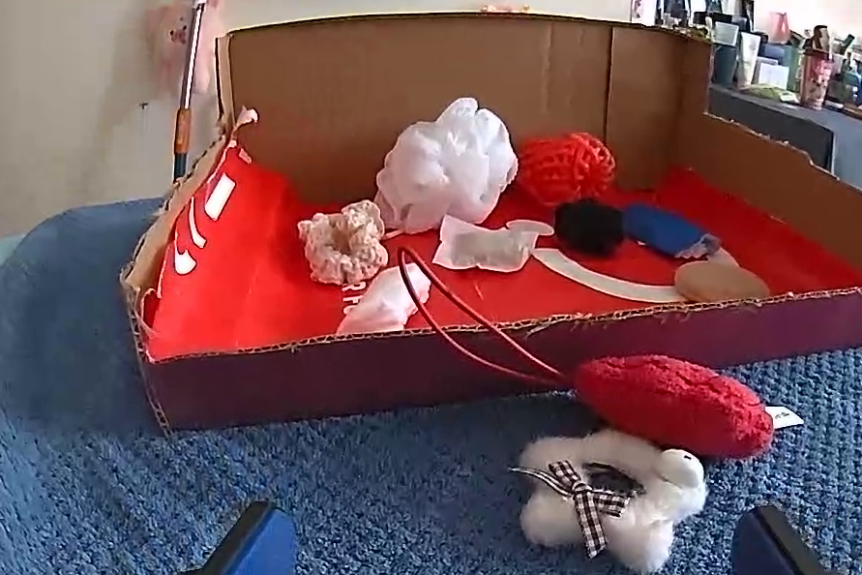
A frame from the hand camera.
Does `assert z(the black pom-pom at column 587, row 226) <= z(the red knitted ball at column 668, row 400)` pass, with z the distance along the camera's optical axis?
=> No.
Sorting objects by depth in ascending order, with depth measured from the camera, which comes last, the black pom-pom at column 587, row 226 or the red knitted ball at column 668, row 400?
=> The black pom-pom.
